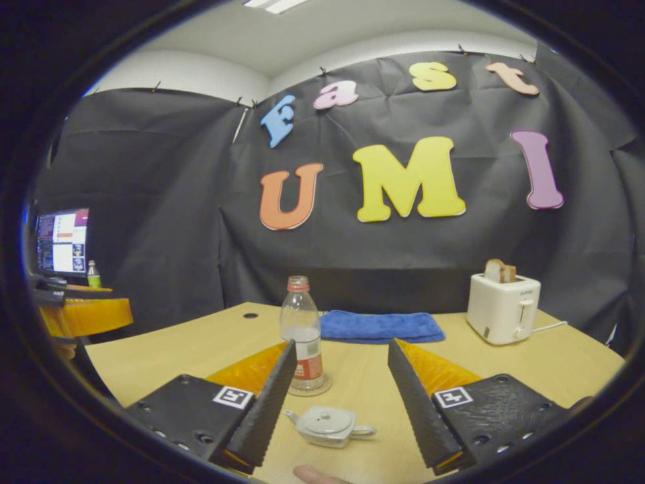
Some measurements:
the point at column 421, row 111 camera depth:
58.9 cm
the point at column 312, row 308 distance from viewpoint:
29.5 cm
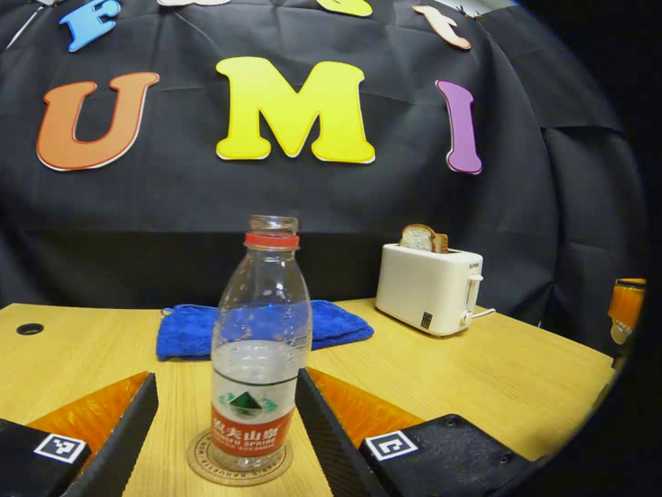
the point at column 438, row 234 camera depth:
55.2 cm
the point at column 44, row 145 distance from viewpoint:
33.8 cm
